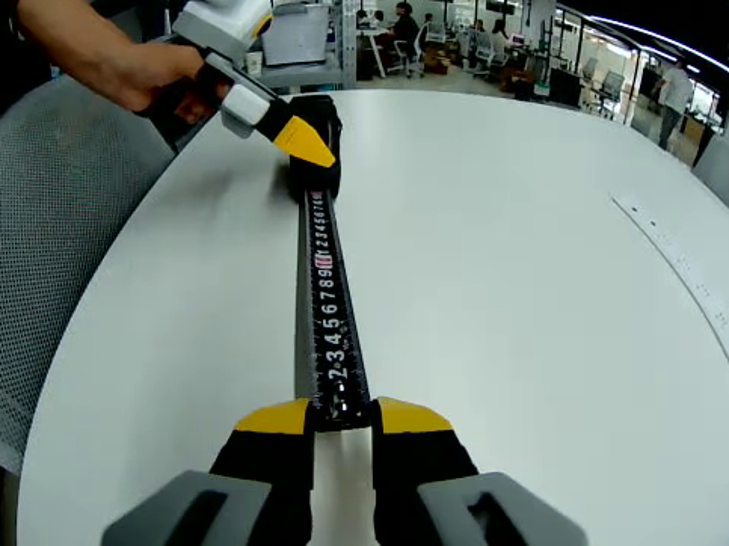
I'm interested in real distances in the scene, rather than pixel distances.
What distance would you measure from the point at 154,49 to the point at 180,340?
23.3cm

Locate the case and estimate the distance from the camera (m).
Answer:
(317, 175), 0.260 m

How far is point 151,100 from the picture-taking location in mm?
203

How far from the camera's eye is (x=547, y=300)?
205 millimetres

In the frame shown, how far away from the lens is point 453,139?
1.323ft

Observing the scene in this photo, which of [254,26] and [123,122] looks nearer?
[254,26]

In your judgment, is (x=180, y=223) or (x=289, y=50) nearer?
(x=180, y=223)

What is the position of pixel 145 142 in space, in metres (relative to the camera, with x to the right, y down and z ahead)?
(-0.291, -0.170, 0.325)

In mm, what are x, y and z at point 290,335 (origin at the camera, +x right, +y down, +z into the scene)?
(-43, 38, 184)

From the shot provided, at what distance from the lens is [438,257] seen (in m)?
0.235

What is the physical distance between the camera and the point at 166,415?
0.139m

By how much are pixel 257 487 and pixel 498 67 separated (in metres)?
5.590

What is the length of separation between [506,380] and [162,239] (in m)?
0.289

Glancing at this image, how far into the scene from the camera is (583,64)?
3714 millimetres

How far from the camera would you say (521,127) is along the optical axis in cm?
47.5

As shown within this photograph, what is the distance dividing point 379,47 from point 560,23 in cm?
357.0

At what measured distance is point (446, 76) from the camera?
161.91 inches

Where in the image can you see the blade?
(328, 300)

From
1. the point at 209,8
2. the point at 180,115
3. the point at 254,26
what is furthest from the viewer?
the point at 180,115
